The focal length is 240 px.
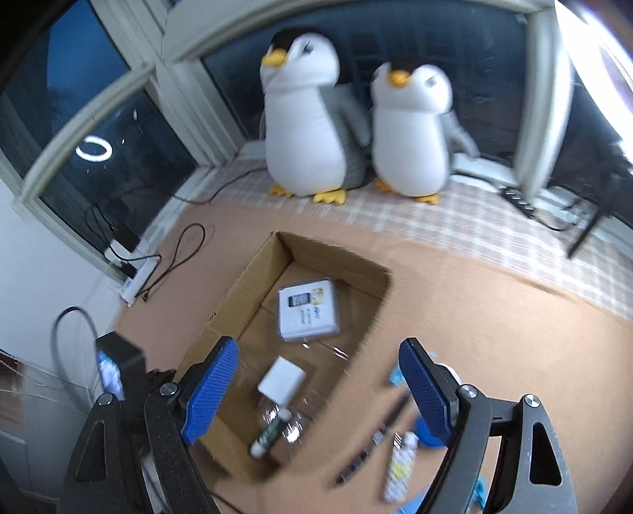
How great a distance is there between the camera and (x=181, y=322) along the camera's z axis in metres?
0.367

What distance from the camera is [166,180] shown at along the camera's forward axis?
1.741 feet

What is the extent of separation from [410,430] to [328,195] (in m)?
0.363

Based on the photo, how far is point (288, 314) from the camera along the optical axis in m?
0.280

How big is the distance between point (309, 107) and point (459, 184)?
27.2 cm

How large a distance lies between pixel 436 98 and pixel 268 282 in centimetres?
32.7

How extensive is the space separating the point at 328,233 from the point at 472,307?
228mm

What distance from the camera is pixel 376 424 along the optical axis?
0.724 ft

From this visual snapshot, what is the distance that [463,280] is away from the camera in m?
0.268

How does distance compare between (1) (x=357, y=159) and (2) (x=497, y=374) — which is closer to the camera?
(2) (x=497, y=374)

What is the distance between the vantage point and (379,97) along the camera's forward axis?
0.252 metres

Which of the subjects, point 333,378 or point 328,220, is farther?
point 328,220

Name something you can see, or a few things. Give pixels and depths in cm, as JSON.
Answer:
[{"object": "brown cardboard box", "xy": [253, 292], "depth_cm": 31.5}]

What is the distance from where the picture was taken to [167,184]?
538 mm

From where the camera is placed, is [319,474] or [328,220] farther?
[328,220]

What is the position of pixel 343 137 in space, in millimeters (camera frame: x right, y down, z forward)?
(39, -204, 324)

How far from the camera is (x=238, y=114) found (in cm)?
51.1

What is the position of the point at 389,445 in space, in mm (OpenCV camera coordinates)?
(75, 181, 204)
